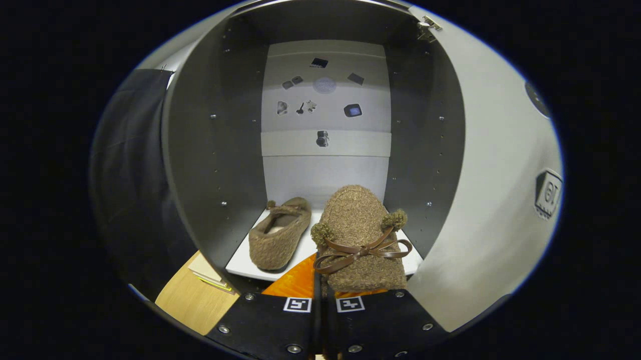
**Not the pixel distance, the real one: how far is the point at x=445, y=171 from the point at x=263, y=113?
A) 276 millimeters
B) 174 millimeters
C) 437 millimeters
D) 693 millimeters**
C

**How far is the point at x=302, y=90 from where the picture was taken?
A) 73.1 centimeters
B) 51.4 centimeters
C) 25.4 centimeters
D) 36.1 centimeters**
D

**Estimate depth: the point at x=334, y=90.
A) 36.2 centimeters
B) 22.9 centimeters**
A

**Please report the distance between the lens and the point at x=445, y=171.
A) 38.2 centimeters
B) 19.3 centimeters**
B

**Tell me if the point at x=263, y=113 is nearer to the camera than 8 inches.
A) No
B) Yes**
A

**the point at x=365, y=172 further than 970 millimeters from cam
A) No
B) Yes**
A

